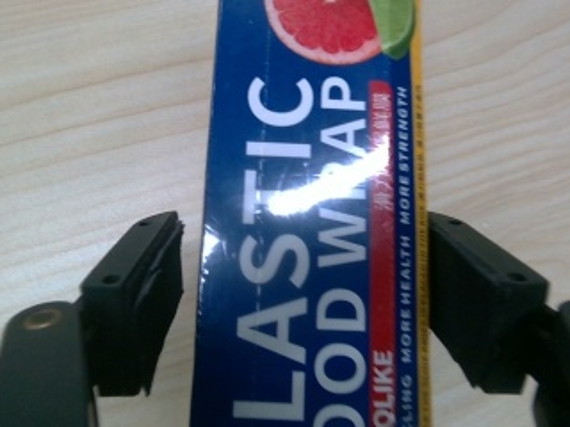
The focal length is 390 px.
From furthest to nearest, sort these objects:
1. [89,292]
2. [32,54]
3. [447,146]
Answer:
[447,146] > [32,54] > [89,292]

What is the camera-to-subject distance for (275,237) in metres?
0.076

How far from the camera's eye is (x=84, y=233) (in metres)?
0.119

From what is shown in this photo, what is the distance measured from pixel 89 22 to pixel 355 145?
109mm

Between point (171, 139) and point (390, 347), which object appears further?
point (171, 139)

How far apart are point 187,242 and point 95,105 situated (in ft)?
0.185

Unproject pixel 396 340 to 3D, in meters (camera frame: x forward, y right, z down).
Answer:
(0.074, 0.021, 0.024)

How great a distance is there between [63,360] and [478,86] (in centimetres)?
16.8

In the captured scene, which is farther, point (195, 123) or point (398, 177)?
point (195, 123)

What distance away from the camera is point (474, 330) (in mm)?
75

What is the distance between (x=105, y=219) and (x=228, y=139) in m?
0.065

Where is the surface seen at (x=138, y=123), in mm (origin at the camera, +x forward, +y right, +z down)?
(128, -50, -31)

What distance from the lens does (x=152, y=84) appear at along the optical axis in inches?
5.15

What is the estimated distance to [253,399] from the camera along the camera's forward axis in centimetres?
7.0

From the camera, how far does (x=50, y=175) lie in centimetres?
11.9

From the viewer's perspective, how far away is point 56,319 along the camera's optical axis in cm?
6.1

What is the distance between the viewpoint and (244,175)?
7.8 cm

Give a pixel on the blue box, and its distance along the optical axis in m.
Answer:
[309,241], 0.076 m
